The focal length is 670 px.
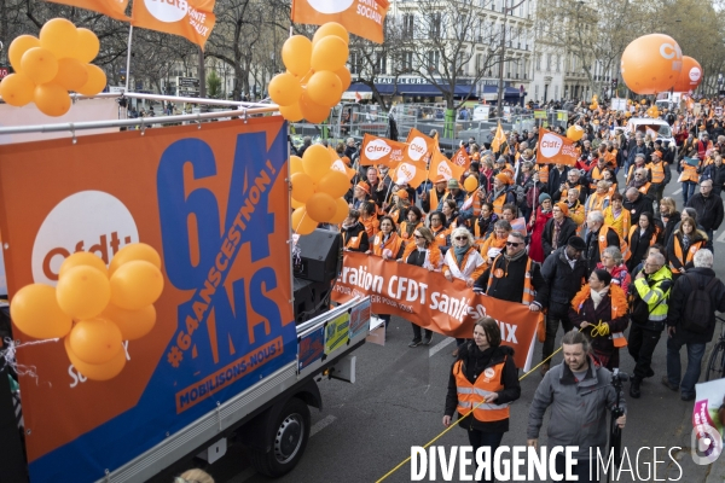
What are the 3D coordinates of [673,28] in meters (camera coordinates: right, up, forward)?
(27.45, 18.81, 58.84)

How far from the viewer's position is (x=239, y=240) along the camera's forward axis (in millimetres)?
4680

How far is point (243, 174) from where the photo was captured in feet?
15.3

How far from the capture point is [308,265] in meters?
6.77

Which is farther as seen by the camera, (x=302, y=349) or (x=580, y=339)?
(x=302, y=349)

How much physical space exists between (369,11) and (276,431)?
172 inches

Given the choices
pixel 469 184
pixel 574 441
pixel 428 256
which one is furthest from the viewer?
pixel 469 184

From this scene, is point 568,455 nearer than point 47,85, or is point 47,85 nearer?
point 568,455

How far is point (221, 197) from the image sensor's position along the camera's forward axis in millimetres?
4465

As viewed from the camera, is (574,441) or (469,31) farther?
(469,31)

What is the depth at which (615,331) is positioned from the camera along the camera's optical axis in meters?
6.32

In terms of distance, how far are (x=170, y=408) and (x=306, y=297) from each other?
8.15 ft

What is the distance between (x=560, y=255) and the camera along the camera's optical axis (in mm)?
7168

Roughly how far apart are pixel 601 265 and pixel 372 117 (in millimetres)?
19417

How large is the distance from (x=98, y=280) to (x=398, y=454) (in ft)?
12.5

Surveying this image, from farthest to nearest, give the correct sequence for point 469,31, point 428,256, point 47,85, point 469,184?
1. point 469,31
2. point 469,184
3. point 428,256
4. point 47,85

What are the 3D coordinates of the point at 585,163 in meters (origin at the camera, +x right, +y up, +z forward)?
(6.05, 2.12, 18.11)

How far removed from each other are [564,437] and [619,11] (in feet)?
180

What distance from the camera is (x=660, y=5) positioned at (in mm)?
56719

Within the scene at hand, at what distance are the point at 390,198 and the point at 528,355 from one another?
663 centimetres

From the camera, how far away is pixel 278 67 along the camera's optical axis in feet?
147

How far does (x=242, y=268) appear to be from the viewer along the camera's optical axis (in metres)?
4.75

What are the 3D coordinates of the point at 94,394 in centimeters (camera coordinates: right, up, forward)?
(-149, -85, 372)
